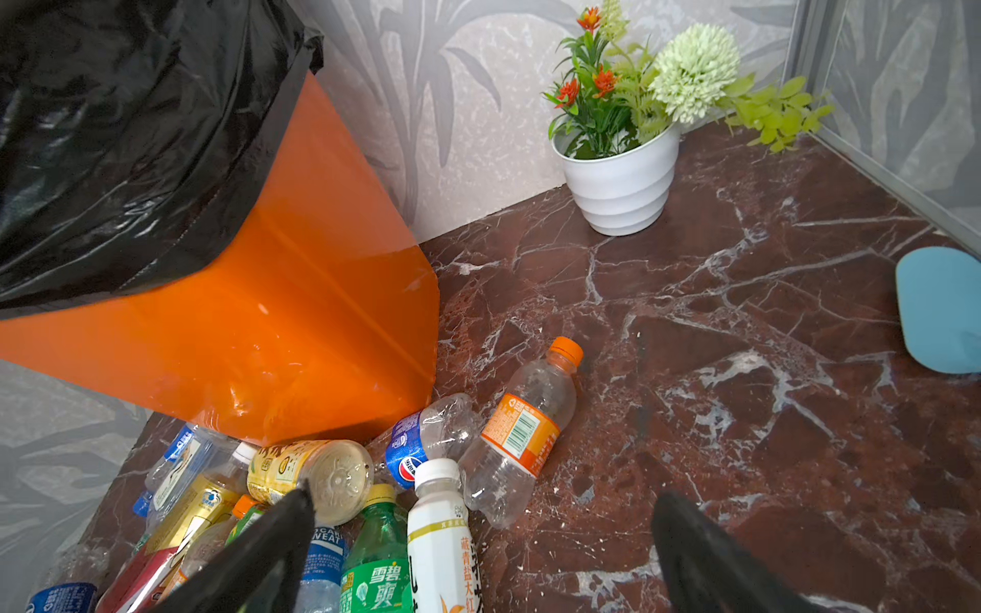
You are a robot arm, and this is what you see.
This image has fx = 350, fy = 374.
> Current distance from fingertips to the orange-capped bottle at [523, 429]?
approx 192 mm
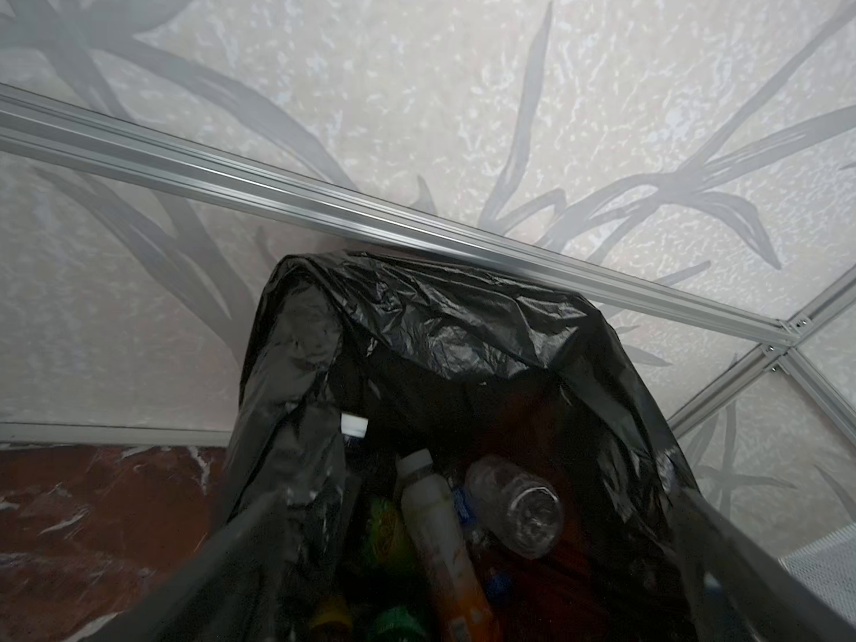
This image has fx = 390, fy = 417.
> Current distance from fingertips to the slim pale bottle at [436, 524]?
approx 314 mm
